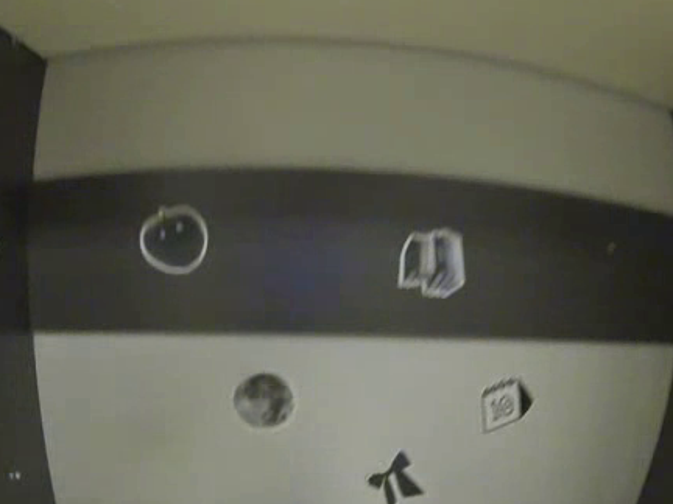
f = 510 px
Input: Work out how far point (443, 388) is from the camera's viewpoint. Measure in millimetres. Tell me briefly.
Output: The distance between the lens and point (443, 388) is 316mm.
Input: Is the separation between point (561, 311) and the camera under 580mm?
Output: yes
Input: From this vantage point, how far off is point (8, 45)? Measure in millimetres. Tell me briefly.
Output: Along the camera's viewing axis, point (8, 45) is 244mm out.
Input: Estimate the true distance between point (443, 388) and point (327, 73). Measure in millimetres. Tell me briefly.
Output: Between point (443, 388) and point (327, 73), the distance is 252mm.
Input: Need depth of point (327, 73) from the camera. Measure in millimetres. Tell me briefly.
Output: Point (327, 73) has a depth from the camera of 324mm.
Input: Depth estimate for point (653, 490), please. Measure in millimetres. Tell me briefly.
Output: The distance between the lens and point (653, 490) is 314mm.
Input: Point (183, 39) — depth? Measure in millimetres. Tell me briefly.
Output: The depth of point (183, 39) is 313mm.
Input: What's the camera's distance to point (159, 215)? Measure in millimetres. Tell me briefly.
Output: The distance from the camera to point (159, 215) is 302mm.
